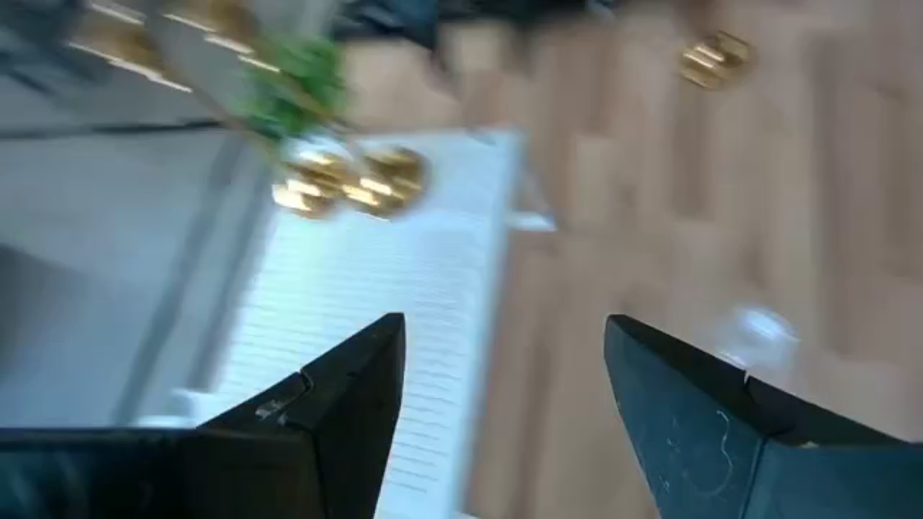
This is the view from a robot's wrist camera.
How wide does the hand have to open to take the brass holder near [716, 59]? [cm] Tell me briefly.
The estimated width of the brass holder near [716, 59] is 7.2 centimeters.
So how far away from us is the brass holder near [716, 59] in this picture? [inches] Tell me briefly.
The depth of the brass holder near [716, 59] is 19.8 inches.
